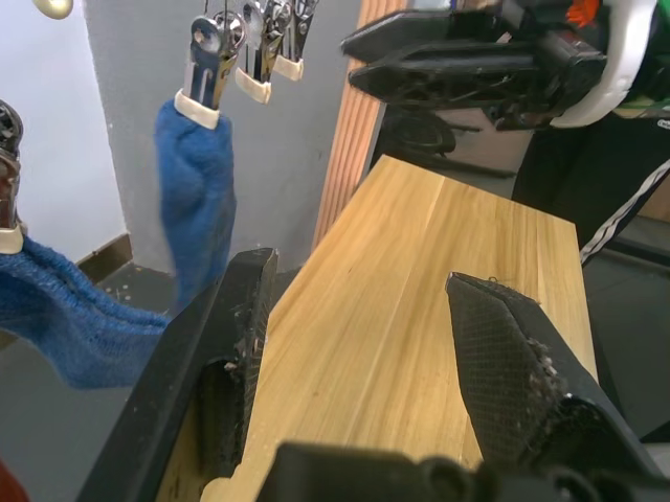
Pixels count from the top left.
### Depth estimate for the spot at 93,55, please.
0.833 m

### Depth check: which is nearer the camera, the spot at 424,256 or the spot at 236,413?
the spot at 236,413

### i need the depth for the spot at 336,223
0.527 m

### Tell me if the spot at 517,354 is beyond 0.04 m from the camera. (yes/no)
yes

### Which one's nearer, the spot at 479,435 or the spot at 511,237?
the spot at 479,435

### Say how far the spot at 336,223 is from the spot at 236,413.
0.467 m

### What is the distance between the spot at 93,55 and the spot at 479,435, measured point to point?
1.014 m

